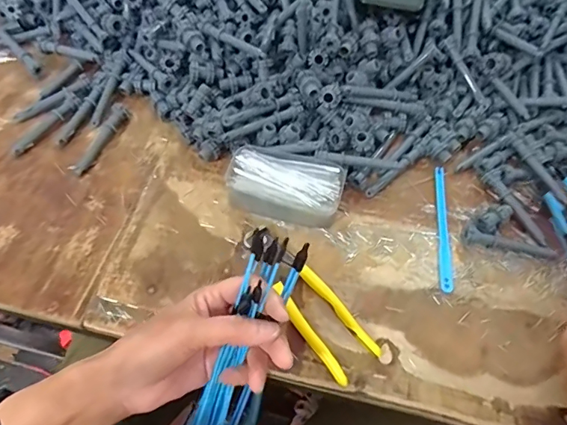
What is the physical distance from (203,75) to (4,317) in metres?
0.877

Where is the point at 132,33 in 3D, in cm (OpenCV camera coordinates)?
(-19.5, -23.3, 57.1)

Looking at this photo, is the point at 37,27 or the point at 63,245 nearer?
the point at 63,245

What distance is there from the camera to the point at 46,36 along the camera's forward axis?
1.938ft

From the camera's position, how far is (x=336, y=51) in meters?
0.514

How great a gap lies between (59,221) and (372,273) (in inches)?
12.90

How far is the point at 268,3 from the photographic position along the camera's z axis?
54.5 cm

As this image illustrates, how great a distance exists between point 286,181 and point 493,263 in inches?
8.99

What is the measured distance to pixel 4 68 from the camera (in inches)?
22.49

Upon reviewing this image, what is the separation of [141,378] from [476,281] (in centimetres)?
32.3

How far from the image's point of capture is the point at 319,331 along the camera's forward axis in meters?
0.405

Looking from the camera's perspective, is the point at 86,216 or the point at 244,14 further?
the point at 244,14

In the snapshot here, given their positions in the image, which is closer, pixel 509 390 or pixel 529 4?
pixel 509 390

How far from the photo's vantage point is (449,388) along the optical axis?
382mm

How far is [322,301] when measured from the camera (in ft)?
1.373

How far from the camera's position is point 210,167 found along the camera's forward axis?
1.622 feet

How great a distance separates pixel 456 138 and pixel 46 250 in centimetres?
46.3

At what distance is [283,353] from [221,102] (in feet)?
1.014

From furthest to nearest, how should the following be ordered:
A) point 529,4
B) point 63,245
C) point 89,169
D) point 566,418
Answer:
point 529,4 > point 89,169 > point 63,245 > point 566,418

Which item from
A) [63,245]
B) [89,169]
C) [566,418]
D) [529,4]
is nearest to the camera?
[566,418]

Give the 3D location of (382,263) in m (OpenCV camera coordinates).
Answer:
(0.101, 0.052, 0.444)

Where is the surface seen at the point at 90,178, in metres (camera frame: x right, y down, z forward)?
(-0.212, -0.037, 0.485)

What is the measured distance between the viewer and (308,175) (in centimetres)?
45.9
